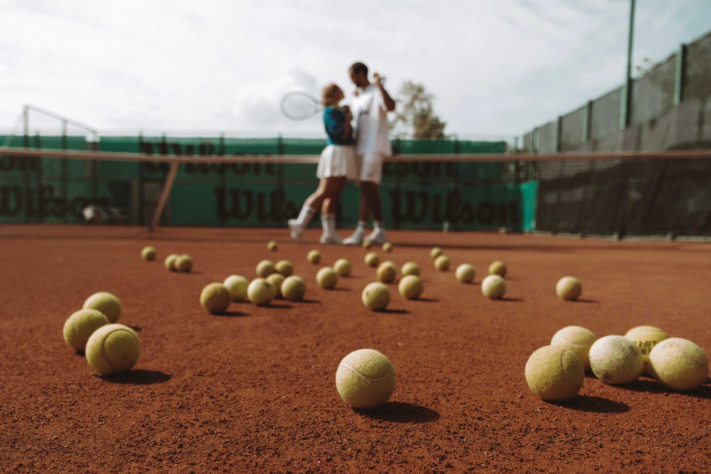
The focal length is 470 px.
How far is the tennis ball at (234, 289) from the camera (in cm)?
117.0
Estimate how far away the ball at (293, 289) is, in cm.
126.9
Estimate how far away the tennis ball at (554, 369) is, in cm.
58.7
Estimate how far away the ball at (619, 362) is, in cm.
65.2
